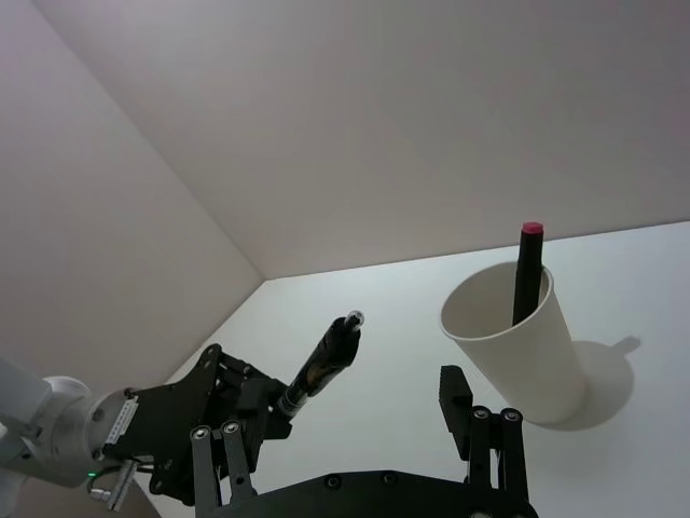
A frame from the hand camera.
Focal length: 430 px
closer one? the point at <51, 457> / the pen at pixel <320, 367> That would be the pen at pixel <320, 367>.
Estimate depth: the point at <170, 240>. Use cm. 91.1 cm, roughly.
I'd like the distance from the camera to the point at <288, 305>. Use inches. Maybe 33.7 in.
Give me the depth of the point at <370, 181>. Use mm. That's 650 mm.
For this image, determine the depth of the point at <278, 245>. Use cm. That's 92.6 cm.
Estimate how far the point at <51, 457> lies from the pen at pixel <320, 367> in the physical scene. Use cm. Best guess: 25.3 cm.
